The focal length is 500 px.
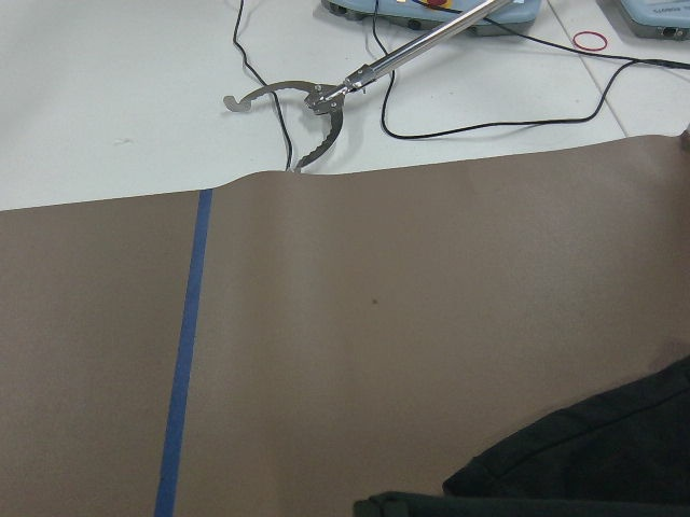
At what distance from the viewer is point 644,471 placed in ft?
0.811

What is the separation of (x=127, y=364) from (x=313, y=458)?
13.3 cm

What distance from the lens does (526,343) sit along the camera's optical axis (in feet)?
0.974

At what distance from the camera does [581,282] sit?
0.316 m

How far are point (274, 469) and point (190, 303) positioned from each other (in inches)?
4.92

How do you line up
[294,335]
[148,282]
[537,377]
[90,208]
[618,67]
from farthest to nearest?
[618,67] → [90,208] → [148,282] → [294,335] → [537,377]

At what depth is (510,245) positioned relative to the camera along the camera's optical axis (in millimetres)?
338

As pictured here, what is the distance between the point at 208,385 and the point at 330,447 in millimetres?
83

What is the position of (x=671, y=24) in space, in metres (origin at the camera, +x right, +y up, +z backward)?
(0.391, 0.285, -0.597)

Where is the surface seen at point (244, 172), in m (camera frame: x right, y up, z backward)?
(-0.111, 0.097, -0.551)

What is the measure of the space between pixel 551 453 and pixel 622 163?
226 mm

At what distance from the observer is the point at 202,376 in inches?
11.95

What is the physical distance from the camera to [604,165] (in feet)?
1.209

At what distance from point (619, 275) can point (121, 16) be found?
78.8 cm

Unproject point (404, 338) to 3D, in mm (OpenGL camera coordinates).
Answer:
(36, -47, -307)

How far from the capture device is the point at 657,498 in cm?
24.0

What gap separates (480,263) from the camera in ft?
1.090

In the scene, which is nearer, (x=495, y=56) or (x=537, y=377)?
(x=537, y=377)

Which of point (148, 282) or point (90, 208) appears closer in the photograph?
point (148, 282)

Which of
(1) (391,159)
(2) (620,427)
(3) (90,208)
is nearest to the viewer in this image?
(2) (620,427)

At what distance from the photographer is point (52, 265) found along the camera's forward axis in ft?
1.200

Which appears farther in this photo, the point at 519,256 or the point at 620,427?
the point at 519,256

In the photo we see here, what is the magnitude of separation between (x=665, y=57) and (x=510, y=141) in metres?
0.241
